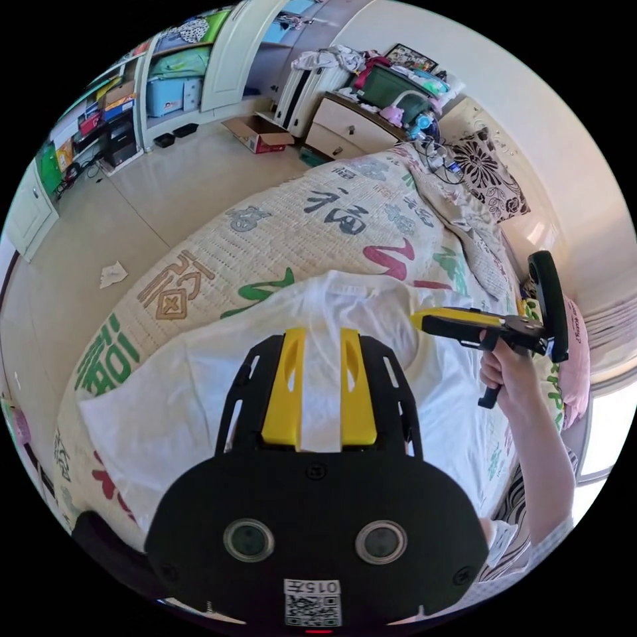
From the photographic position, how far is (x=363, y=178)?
0.302 m

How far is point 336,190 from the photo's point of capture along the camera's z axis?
25.5cm

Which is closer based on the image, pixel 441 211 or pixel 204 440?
pixel 204 440

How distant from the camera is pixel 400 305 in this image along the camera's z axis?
22.7 cm

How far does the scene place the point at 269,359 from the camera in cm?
9.2

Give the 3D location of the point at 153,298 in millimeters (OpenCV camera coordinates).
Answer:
(-155, -23, 130)

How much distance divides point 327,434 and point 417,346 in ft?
0.506

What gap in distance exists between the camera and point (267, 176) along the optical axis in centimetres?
71.1

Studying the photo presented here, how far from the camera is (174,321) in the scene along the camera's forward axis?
0.132 metres

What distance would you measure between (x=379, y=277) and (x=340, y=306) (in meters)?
0.076

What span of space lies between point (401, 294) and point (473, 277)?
0.334m

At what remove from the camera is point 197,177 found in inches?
22.79

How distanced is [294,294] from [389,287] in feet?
0.410

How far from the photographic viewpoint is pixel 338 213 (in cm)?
23.6

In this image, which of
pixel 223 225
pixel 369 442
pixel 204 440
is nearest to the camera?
pixel 369 442

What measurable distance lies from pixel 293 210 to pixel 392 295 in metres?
0.169

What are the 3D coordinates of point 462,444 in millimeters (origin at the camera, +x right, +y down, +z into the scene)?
(238, 202, 216)

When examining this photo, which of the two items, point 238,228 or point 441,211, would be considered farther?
point 441,211

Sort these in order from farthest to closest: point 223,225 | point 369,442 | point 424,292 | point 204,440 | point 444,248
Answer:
point 444,248 → point 424,292 → point 223,225 → point 204,440 → point 369,442

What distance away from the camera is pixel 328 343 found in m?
0.177

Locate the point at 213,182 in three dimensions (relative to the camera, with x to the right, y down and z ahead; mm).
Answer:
(-478, -631, 603)

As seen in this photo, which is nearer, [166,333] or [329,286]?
[166,333]

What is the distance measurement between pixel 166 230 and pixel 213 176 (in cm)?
36.8
